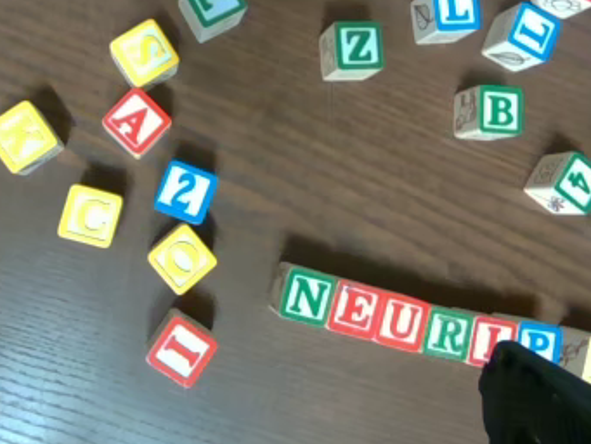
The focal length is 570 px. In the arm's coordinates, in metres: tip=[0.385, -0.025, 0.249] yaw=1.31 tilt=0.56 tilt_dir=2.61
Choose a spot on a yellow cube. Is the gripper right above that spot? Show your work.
Yellow cube: at (182, 261)
Going straight down, the gripper lands at: (159, 266)
Gap right in the picture ≈ 0.014 m
Gap up in the picture ≈ 0.004 m
Picture right, in the arm's axes = (cos(yaw), sin(yaw)) = (cos(1.31), sin(1.31)) = (0.258, 0.966)
Picture up, in the arm's axes = (-sin(yaw), cos(yaw)) = (-0.966, 0.258)
Move = gap right · picture right + gap up · picture up = 0.014 · (0.258, 0.966) + 0.004 · (-0.966, 0.258) = (0.000, 0.015) m
New position = tip + move = (0.385, -0.025) + (0.000, 0.015) = (0.385, -0.010) m
Length of the move = √(0.000² + 0.015²) = 0.015 m
Lined up (within 0.02 m)? 0.015 < 0.02, so yes
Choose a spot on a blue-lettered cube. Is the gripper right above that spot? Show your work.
Blue-lettered cube: at (444, 7)
Going straight down, the gripper lands at: (159, 266)
Gap right in the picture ≈ 0.174 m
Gap up in the picture ≈ 0.159 m
Picture right, in the arm's axes = (cos(yaw), sin(yaw)) = (cos(1.31), sin(1.31)) = (0.258, 0.966)
Picture up, in the arm's axes = (-sin(yaw), cos(yaw)) = (-0.966, 0.258)
Move = gap right · picture right + gap up · picture up = 0.174 · (0.258, 0.966) + 0.159 · (-0.966, 0.258) = (-0.109, 0.209) m
New position = tip + move = (0.385, -0.025) + (-0.109, 0.209) = (0.276, 0.184) m
Length of the move = √((-0.109)² + 0.209²) = 0.236 m
Lined up (within 0.02 m)? 0.236 ≥ 0.02, so no
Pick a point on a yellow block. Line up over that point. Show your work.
Yellow block: at (144, 54)
Going straight down, the gripper lands at: (159, 266)
Gap right in the picture ≈ -0.010 m
Gap up in the picture ≈ 0.120 m
Picture right, in the arm's axes = (cos(yaw), sin(yaw)) = (cos(1.31), sin(1.31)) = (0.258, 0.966)
Picture up, in the arm's axes = (-sin(yaw), cos(yaw)) = (-0.966, 0.258)
Move = gap right · picture right + gap up · picture up = -0.010 · (0.258, 0.966) + 0.120 · (-0.966, 0.258) = (-0.118, 0.021) m
New position = tip + move = (0.385, -0.025) + (-0.118, 0.021) = (0.267, -0.004) m
Length of the move = √((-0.118)² + 0.021²) = 0.120 m
Lined up before the move (within 0.02 m)? 0.120 ≥ 0.02, so no
